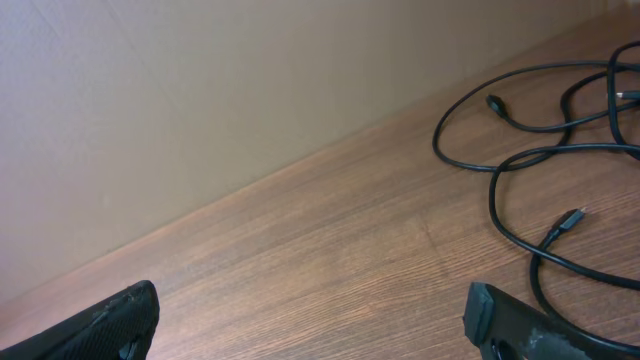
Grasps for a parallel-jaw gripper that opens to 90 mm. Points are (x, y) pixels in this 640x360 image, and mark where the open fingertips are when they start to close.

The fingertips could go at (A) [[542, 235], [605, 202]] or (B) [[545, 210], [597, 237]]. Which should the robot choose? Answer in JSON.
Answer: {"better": "B", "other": "slips"}

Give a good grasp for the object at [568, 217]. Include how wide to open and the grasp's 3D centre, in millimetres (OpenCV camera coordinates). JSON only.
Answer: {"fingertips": [[547, 215], [588, 236]], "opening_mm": 35, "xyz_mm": [204, 38, 263]}

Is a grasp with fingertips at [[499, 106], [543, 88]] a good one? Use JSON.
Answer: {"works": false, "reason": "finger_hits_object"}

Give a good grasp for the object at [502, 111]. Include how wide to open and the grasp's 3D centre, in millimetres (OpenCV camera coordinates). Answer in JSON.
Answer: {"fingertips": [[484, 114], [513, 103]], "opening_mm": 39, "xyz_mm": [252, -97, 445]}

